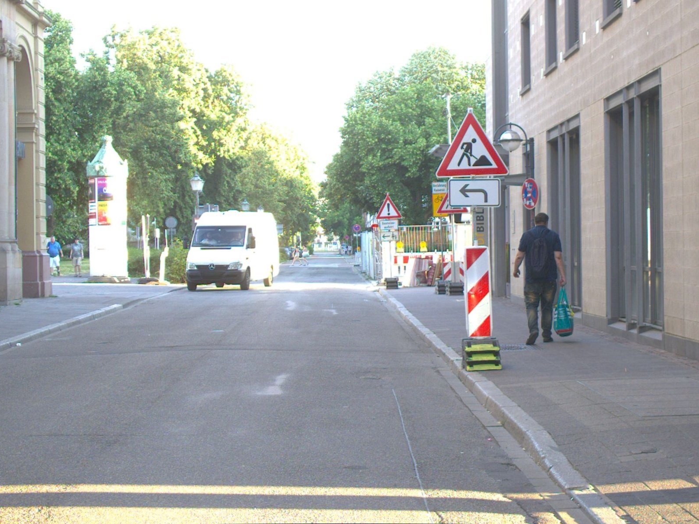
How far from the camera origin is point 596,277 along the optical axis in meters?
23.8

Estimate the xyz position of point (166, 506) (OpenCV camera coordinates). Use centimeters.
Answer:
(-106, 141, 866)

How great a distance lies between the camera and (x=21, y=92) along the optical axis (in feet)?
111

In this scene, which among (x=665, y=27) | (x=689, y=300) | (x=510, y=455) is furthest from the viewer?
(x=665, y=27)

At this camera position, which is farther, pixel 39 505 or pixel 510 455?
pixel 510 455

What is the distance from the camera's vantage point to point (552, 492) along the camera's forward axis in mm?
9465

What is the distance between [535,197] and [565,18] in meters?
3.50

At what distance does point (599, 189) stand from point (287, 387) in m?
9.48

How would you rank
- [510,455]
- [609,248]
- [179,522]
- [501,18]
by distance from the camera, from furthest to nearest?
[501,18], [609,248], [510,455], [179,522]

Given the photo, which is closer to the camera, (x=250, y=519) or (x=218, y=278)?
(x=250, y=519)

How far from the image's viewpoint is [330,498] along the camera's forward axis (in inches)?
357

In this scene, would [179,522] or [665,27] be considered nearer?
[179,522]

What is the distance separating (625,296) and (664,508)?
13.4 meters

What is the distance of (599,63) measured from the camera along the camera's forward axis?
23.5m

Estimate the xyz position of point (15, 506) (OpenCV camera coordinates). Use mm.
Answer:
(-1928, 1407, 8645)

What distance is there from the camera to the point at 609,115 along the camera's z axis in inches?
889

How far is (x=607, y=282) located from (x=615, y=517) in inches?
579

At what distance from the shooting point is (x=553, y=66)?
93.5 ft

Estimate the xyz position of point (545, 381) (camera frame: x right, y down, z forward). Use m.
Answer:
(2.02, 1.22, 15.38)

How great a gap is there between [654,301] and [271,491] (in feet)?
36.9

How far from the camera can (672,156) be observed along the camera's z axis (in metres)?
18.0

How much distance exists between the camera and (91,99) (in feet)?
249

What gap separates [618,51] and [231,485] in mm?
13935
